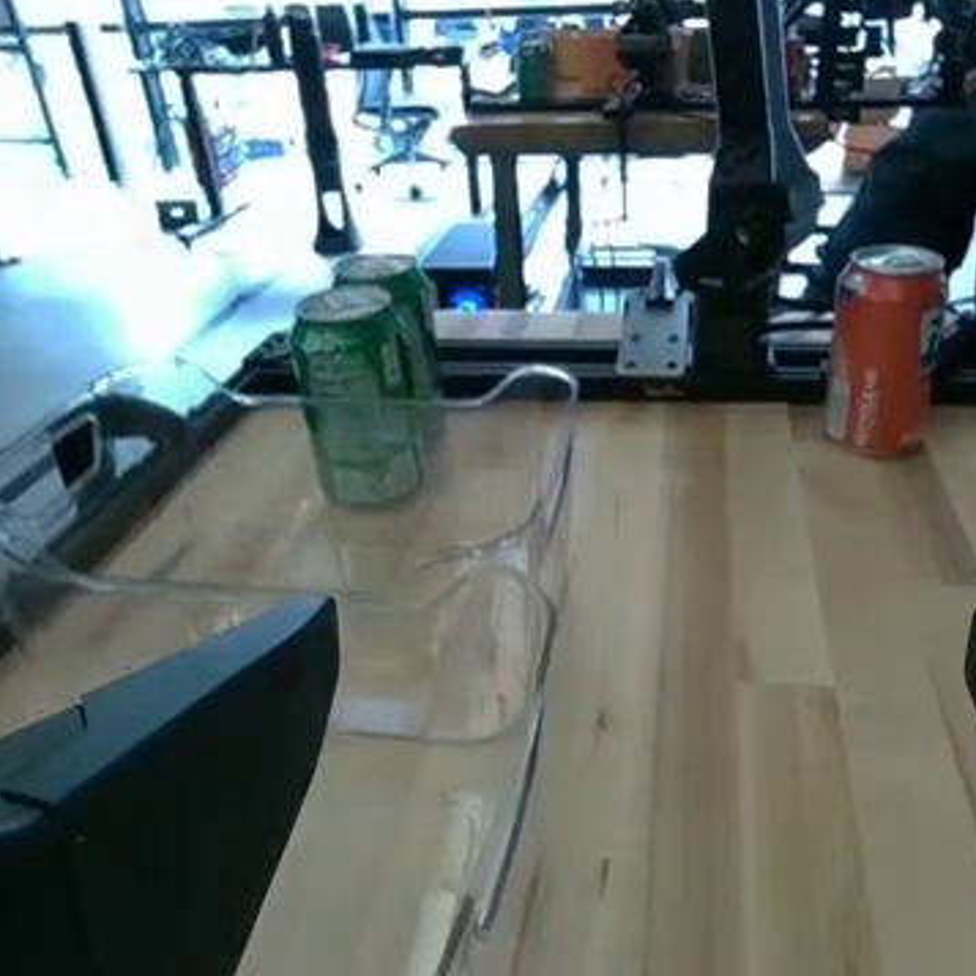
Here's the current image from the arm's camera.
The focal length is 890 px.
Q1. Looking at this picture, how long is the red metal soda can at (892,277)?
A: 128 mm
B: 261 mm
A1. A: 128 mm

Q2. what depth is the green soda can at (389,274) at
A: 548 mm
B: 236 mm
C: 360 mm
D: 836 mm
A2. A: 548 mm

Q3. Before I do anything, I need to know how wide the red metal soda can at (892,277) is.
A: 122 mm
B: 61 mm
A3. B: 61 mm

